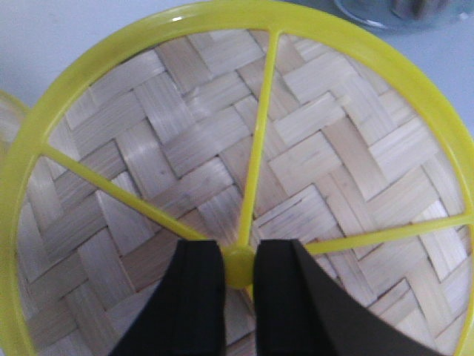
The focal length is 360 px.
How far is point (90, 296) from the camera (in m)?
0.131
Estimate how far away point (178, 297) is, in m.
0.086
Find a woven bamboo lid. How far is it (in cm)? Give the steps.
Position in the image: (356, 172)
Edges: (26, 192), (460, 191)
Size in pixels = √((460 - 26)² + (192 - 191)²) = 434 px
Physical size ≈ 17.6 cm
Distance from the camera = focal length · physical size / size in pixels = 360 · 17.6 / 434 = 14.6 cm
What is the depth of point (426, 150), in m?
0.155
